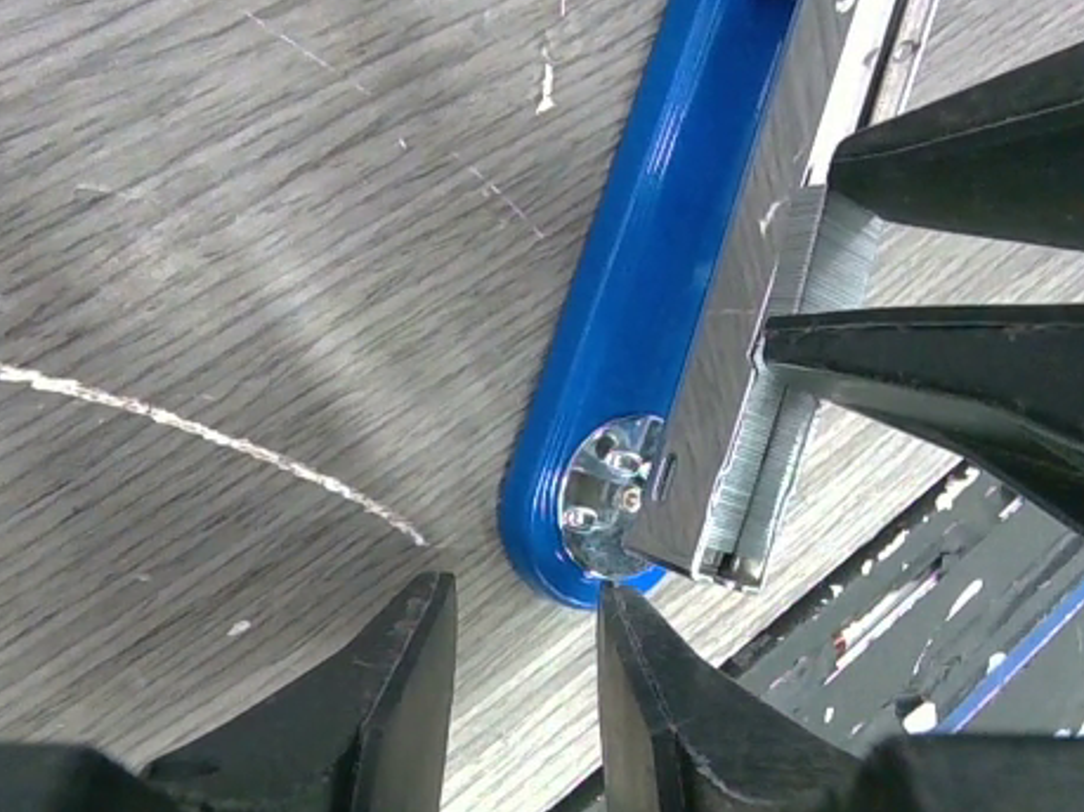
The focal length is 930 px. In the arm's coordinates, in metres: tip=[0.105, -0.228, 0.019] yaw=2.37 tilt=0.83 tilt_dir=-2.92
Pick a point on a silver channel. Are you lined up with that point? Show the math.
Silver channel: at (799, 251)
Spot straight below the gripper: (493, 580)
Gap right in the image ≈ 0.027 m
Gap up in the image ≈ 0.054 m
Image right, in the arm's axes = (cos(yaw), sin(yaw)) = (cos(2.37), sin(2.37)) = (-0.717, 0.697)
Image up, in the arm's axes = (-sin(yaw), cos(yaw)) = (-0.697, -0.717)
Move = gap right × image right + gap up × image up = 0.027 × (-0.717, 0.697) + 0.054 × (-0.697, -0.717) = (-0.057, -0.020) m
New position = tip + move = (0.105, -0.228) + (-0.057, -0.020) = (0.048, -0.248) m
Distance to move = √((-0.057)² + (-0.020)²) = 0.060 m
Lined up (within 0.02 m)? 0.060 ≥ 0.02, so no
